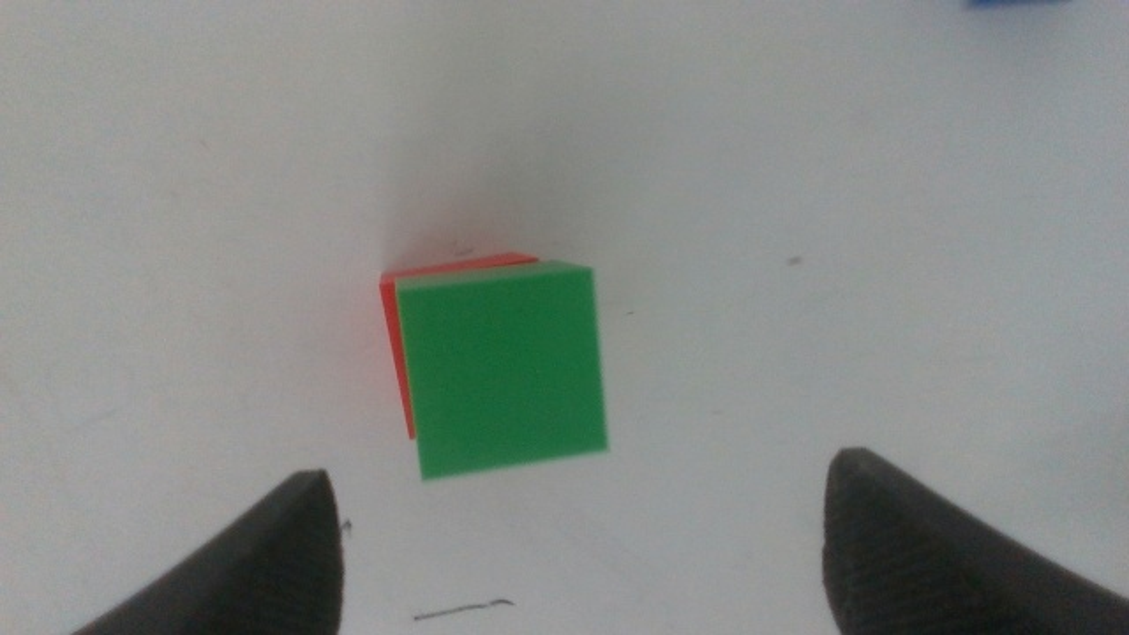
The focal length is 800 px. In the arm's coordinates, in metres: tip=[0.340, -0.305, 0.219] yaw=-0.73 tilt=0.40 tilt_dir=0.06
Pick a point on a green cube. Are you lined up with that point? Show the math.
Green cube: at (505, 367)
Going straight down, the gripper lands at: (501, 431)
Offset right in the image ≈ 0.001 m
Offset up in the image ≈ 0.016 m
Image right, in the arm's axes = (cos(yaw), sin(yaw)) = (cos(-0.73), sin(-0.73)) = (0.745, -0.667)
Image up, in the arm's axes = (-sin(yaw), cos(yaw)) = (0.667, 0.745)
Move = offset right × image right + offset up × image up = 0.001 × (0.745, -0.667) + 0.016 × (0.667, 0.745) = (0.011, 0.011) m
Goal = tip + move = (0.340, -0.305) + (0.011, 0.011) = (0.351, -0.294) m
Distance to move = √(0.011² + 0.011²) = 0.016 m
Lined up (within 0.02 m)? 0.016 < 0.02, so yes
